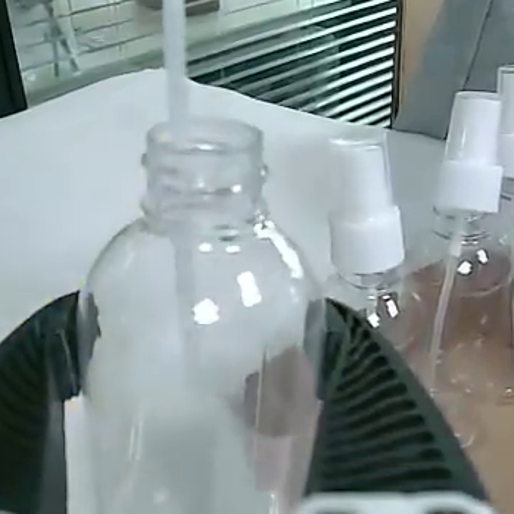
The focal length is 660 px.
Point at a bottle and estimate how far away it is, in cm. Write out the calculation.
Pixel: (201, 308)
Edge pixels: (80, 348), (321, 348)
Size in pixels = 321 - 80 = 241 px
Physical size ≈ 4.6 cm
Depth = focal length × physical size / size in pixels = 660 × 4.6 / 241 = 12.6 cm
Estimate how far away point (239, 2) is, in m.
1.054
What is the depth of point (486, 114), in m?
0.253
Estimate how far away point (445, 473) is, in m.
0.088
